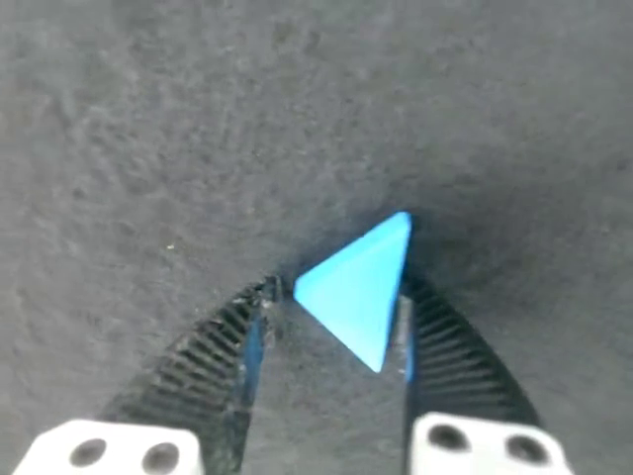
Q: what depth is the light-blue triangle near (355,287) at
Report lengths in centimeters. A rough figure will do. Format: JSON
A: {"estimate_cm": 11}
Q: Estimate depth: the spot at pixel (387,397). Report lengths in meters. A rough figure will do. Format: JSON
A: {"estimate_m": 0.14}
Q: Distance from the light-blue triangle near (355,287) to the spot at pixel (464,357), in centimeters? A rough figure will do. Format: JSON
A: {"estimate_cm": 3}
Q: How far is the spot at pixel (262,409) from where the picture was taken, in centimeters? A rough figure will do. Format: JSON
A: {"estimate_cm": 15}
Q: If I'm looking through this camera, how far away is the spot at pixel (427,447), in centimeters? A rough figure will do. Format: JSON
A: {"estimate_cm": 7}
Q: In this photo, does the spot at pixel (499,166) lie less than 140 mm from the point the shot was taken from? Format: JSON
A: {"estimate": true}
